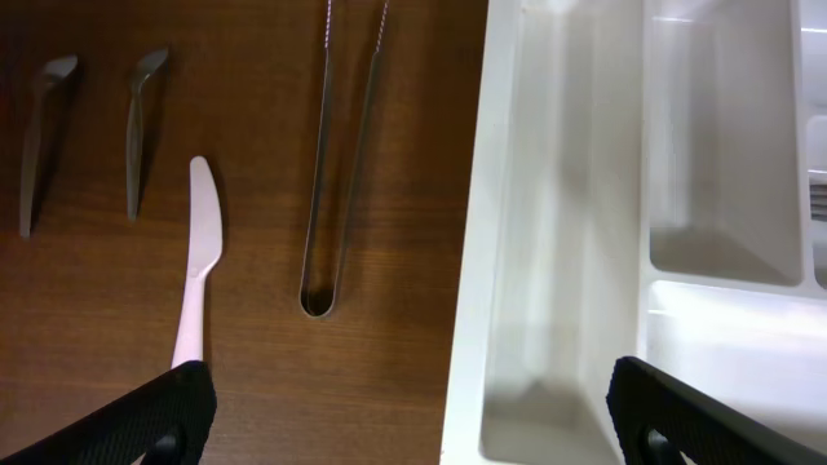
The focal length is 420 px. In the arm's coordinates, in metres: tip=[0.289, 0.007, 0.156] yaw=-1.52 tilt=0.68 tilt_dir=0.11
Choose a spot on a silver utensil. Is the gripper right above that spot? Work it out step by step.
Silver utensil: pixel (58, 69)
Spot straight below the gripper: (424, 349)
Error right in the image ≈ -0.265 m
Error up in the image ≈ 0.192 m
Image right, in the arm's axes = (cos(yaw), sin(yaw)) = (cos(-1.52), sin(-1.52)) = (0.051, -0.999)
Image up, in the arm's axes = (-sin(yaw), cos(yaw)) = (0.999, 0.051)
Move = error right * image right + error up * image up = -0.265 * (0.051, -0.999) + 0.192 * (0.999, 0.051) = (0.178, 0.275) m
Target = tip + move = (0.289, 0.007) + (0.178, 0.275) = (0.467, 0.282) m
Distance to move = sqrt(0.178^2 + 0.275^2) = 0.328 m
Lined up (within 0.02 m)? 0.328 >= 0.02, so no
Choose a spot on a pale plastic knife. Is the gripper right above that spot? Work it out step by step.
Pale plastic knife: pixel (204, 208)
Spot straight below the gripper: (424, 349)
Error right in the image ≈ -0.147 m
Error up in the image ≈ 0.089 m
Image right, in the arm's axes = (cos(yaw), sin(yaw)) = (cos(-1.52), sin(-1.52)) = (0.051, -0.999)
Image up, in the arm's axes = (-sin(yaw), cos(yaw)) = (0.999, 0.051)
Move = error right * image right + error up * image up = -0.147 * (0.051, -0.999) + 0.089 * (0.999, 0.051) = (0.081, 0.151) m
Target = tip + move = (0.289, 0.007) + (0.081, 0.151) = (0.370, 0.158) m
Distance to move = sqrt(0.081^2 + 0.151^2) = 0.171 m
Lined up (within 0.02 m)? 0.171 >= 0.02, so no
